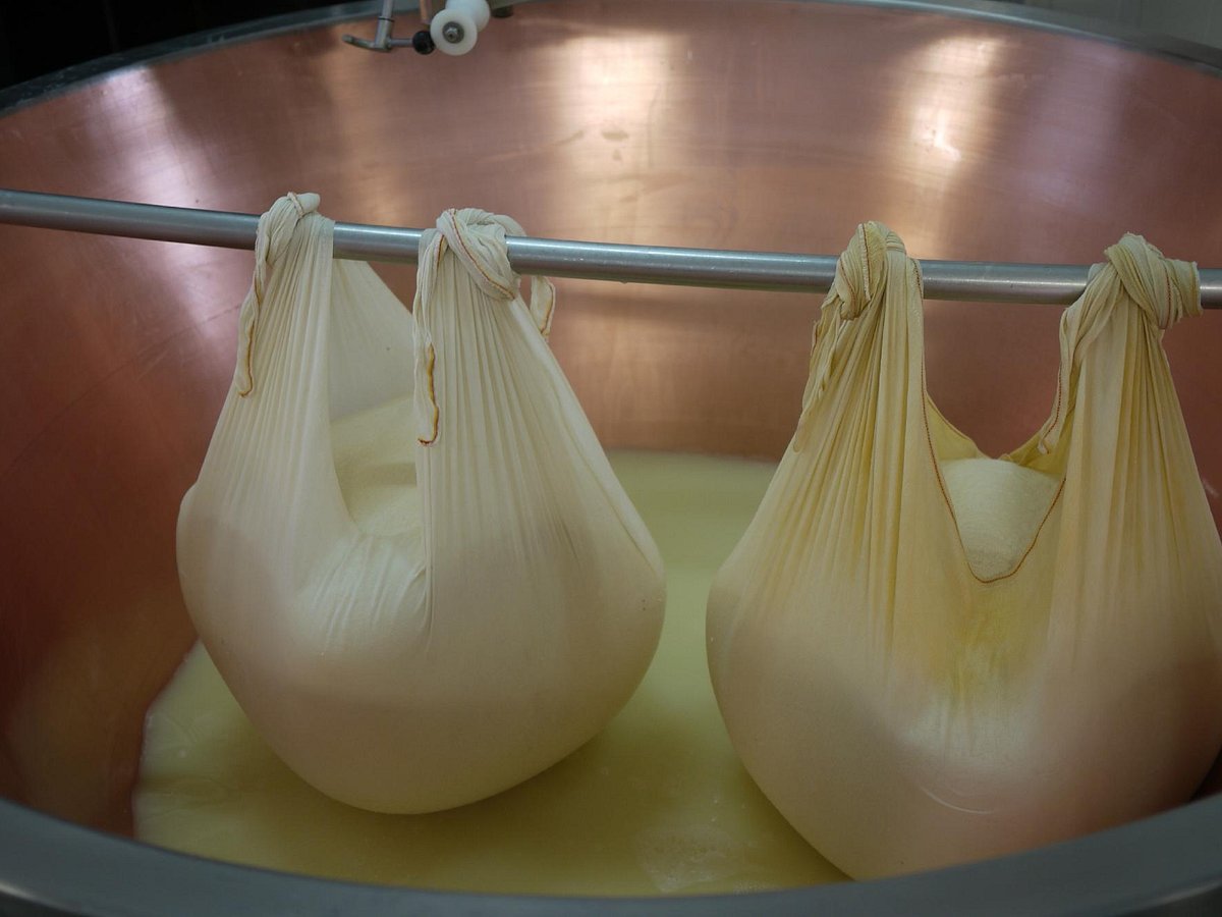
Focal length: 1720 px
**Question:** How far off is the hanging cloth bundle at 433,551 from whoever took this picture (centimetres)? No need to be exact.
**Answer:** 159 cm or so.

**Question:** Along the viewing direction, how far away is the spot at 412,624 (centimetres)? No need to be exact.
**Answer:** Its depth is about 162 cm.

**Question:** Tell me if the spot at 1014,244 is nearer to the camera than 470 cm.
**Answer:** Yes.

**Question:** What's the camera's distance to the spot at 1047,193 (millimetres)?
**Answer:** 2155 mm.

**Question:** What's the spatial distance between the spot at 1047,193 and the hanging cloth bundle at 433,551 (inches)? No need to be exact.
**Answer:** Roughly 39 in.

